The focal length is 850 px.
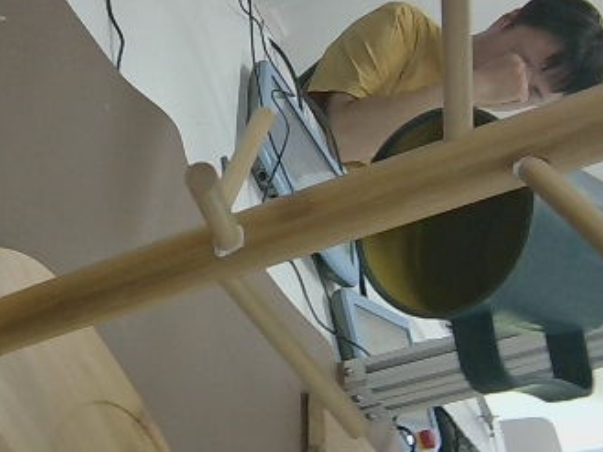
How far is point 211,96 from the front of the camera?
1044 mm

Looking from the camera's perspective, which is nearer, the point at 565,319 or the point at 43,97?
the point at 565,319

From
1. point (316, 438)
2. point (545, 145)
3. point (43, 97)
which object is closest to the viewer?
point (545, 145)

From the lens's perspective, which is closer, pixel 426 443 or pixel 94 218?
pixel 94 218

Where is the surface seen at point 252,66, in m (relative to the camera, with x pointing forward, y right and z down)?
(1.252, -0.073, -0.236)

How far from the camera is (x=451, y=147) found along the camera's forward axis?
0.996 ft

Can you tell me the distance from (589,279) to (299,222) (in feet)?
0.444

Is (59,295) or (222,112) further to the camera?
(222,112)

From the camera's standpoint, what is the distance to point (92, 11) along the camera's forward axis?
81.2cm

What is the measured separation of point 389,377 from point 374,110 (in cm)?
76.2

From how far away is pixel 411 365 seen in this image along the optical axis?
790 millimetres

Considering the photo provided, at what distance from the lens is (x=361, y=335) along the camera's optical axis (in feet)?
3.971

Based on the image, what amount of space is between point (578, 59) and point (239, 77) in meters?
0.661

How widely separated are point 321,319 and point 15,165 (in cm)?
75.6

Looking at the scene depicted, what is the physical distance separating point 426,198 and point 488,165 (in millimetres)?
24

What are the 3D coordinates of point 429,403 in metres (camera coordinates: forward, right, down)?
(0.818, 0.118, 0.165)

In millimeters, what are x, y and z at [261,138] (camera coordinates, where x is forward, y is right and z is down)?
(389, -18, -40)

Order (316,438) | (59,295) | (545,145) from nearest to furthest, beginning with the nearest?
1. (545,145)
2. (59,295)
3. (316,438)

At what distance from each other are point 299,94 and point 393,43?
1.055 feet

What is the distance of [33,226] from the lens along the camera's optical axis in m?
0.438

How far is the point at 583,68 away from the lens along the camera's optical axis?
60.03 inches

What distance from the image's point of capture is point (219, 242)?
0.310 m

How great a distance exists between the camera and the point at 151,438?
0.463 m
